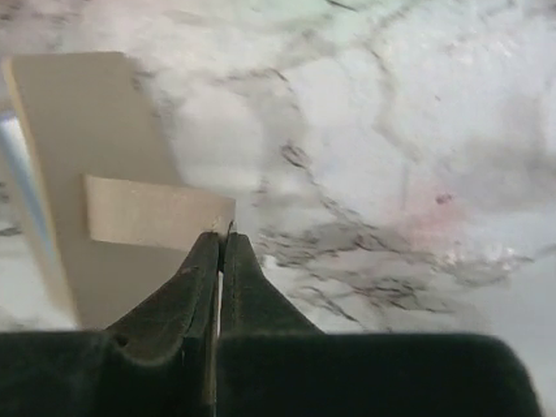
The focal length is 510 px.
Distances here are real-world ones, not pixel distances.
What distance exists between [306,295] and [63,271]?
0.378ft

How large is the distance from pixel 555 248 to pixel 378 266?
77 mm

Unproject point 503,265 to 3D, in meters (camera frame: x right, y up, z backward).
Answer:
(0.100, -0.025, -0.235)

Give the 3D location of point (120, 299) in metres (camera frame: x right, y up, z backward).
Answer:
(-0.055, -0.032, -0.178)

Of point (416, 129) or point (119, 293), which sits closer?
point (119, 293)

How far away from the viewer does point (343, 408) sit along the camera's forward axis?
0.032 m

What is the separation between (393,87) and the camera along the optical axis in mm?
224

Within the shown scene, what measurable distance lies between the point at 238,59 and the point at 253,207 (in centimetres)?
6.7

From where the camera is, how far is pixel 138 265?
0.181 m

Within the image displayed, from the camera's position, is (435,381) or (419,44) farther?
(419,44)

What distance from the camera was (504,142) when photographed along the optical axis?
8.89 inches

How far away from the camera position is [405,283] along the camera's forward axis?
23.9 cm

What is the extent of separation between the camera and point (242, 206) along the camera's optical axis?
0.774 feet

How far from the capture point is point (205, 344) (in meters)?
0.075

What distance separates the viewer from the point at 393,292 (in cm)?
24.0

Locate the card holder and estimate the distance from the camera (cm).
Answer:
(81,146), 16.6 cm

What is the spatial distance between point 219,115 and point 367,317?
115mm

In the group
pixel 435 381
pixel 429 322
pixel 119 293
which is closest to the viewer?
pixel 435 381
